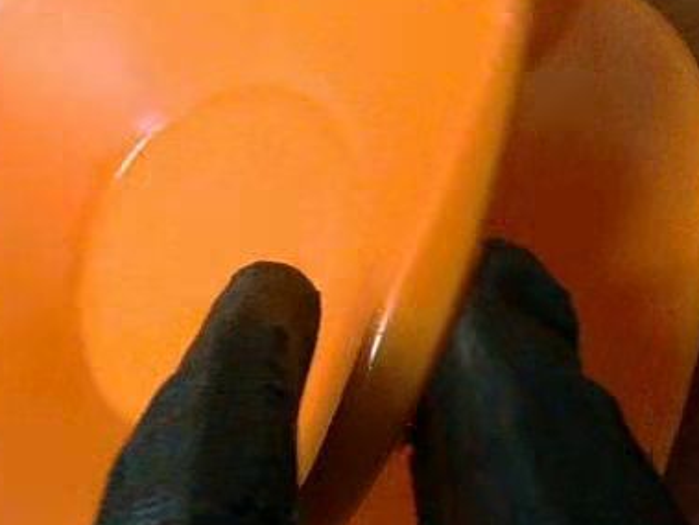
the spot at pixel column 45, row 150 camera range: 21.7 centimetres
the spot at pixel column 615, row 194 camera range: 13.6 centimetres
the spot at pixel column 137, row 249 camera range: 20.6 centimetres
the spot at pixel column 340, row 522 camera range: 8.2 centimetres
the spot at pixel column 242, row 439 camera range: 6.5 centimetres
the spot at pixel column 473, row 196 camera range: 7.8 centimetres
